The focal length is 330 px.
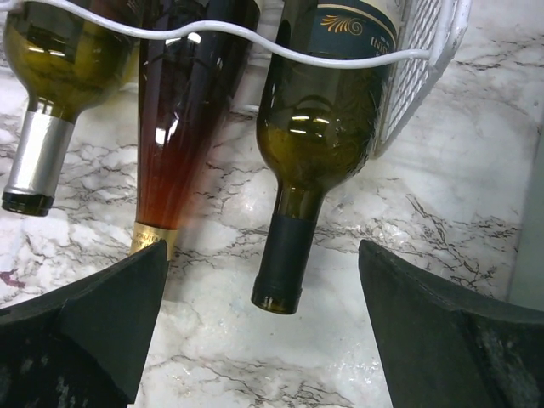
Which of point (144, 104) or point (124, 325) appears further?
point (144, 104)

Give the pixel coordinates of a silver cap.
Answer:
(39, 155)

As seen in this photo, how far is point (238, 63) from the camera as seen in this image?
218 millimetres

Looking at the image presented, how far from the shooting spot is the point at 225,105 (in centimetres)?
22.3

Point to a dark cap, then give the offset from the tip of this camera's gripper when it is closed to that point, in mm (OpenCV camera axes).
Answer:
[286,262], offset (13, 13, 46)

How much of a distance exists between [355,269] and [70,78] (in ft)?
0.77

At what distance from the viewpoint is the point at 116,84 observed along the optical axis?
24.0cm

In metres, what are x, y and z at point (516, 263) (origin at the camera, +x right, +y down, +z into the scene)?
(0.167, 0.039, 0.227)

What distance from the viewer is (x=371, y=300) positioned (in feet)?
0.42

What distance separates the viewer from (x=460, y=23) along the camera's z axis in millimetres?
101

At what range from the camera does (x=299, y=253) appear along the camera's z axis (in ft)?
0.65

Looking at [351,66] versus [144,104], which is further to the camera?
[144,104]

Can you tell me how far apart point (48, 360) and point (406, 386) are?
0.09m

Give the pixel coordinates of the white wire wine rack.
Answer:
(425, 34)

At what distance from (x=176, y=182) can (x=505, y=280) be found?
9.27 inches

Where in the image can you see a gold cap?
(156, 237)

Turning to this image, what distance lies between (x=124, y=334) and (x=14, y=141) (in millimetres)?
269

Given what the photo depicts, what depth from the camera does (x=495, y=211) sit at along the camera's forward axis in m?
0.23

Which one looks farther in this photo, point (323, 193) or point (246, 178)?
point (246, 178)

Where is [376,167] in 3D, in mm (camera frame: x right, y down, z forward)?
(76, -29, 247)

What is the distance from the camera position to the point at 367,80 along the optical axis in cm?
18.6
